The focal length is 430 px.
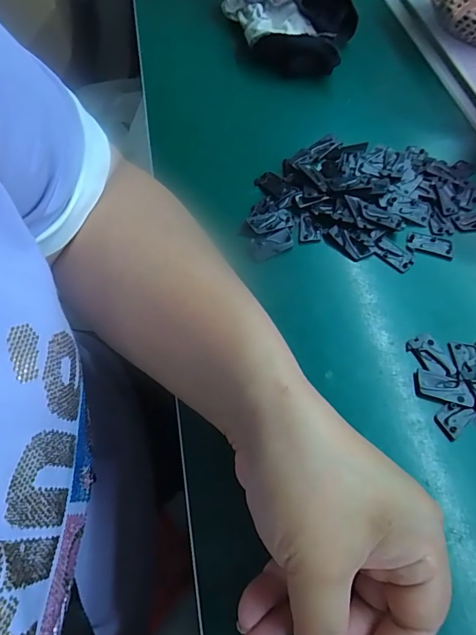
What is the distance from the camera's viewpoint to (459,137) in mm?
395

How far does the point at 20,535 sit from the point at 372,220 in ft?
0.967

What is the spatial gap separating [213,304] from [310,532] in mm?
109

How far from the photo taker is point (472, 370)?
26.8 cm

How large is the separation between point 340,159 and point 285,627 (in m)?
0.327

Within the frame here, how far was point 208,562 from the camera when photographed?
0.735 ft

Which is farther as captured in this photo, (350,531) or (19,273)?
(19,273)

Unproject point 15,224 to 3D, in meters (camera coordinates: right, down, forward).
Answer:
(-0.100, -0.042, 0.193)

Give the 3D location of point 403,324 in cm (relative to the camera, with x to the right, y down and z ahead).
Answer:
(18.0, 0.8, 46.7)

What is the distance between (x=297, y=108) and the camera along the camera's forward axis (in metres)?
0.438

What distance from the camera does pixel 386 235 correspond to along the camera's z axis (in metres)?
0.328

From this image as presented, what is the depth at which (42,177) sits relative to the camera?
21.5 centimetres

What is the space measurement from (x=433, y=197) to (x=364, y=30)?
0.820 ft

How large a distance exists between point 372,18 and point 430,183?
260mm

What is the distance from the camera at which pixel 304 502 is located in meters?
0.165

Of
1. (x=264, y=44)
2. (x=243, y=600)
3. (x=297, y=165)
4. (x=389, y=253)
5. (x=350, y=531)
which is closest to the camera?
(x=350, y=531)

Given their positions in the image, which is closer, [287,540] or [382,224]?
[287,540]

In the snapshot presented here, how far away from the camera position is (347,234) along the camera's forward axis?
32.6 centimetres

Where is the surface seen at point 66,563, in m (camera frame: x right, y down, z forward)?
(-0.086, 0.124, 0.216)

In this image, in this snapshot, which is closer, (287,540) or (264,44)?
(287,540)

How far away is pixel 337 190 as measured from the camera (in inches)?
13.50

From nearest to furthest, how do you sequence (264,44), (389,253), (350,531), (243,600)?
(350,531) → (243,600) → (389,253) → (264,44)

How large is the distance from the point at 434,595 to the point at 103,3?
1.145 m
